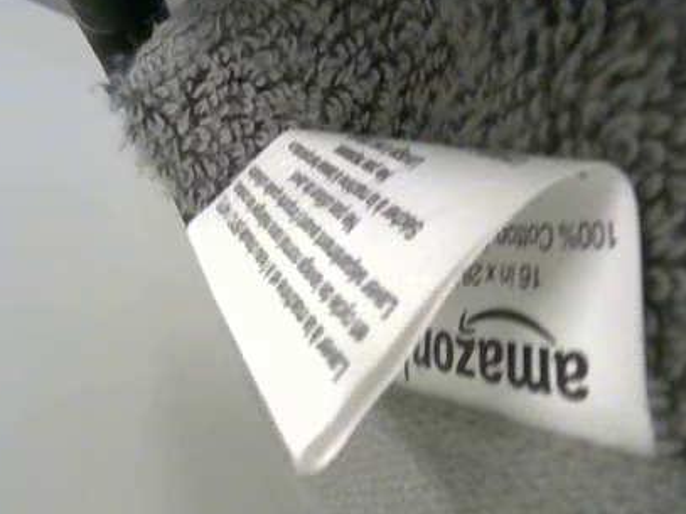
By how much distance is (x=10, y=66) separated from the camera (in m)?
0.437

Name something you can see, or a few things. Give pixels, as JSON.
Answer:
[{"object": "fluffy towel", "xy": [541, 48]}]

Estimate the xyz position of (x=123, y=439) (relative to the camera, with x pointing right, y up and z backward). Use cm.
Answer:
(-11.4, -9.5, -36.0)

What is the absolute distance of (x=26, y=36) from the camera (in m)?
0.451

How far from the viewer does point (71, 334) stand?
14.78 inches

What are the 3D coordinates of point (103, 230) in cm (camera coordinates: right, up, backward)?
(-14.4, 1.7, -41.4)

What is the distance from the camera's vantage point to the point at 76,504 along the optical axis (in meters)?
0.337

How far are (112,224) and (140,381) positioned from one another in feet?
0.332

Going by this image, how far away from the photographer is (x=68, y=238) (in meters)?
0.402

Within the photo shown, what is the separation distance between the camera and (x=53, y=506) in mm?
334

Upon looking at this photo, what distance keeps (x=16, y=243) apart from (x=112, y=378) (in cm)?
9.5

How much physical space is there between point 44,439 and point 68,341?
5.3 cm

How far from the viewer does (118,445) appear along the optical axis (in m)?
0.357

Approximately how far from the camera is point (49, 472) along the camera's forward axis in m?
0.340

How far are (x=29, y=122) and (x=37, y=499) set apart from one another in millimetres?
226

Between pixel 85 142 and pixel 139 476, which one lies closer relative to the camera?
pixel 139 476
